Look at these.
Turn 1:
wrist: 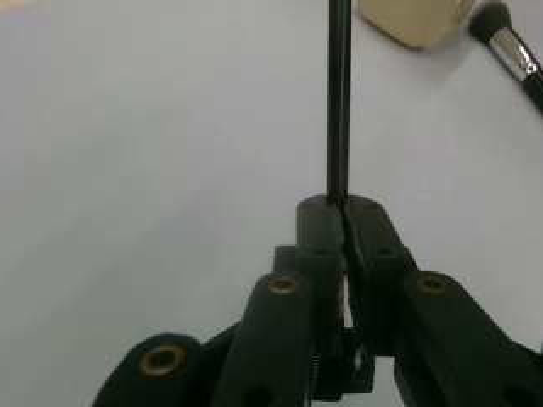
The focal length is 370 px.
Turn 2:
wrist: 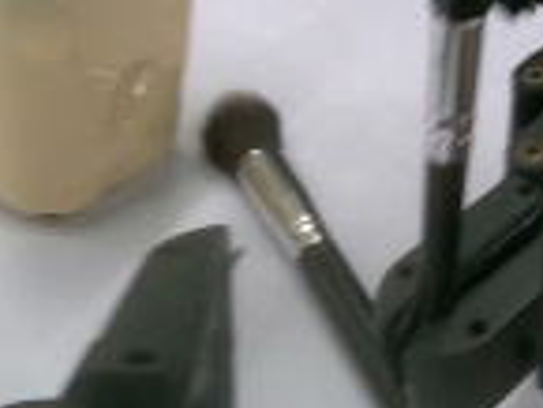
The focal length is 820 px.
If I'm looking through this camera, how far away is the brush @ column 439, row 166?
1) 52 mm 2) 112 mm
2
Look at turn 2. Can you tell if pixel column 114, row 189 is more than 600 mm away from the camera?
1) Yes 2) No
2
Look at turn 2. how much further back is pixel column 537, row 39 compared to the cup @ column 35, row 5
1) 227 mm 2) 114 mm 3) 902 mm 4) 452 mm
1
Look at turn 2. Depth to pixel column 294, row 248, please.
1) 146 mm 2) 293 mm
2
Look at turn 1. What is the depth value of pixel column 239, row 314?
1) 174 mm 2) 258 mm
1
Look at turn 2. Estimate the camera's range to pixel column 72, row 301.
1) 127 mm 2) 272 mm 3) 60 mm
2
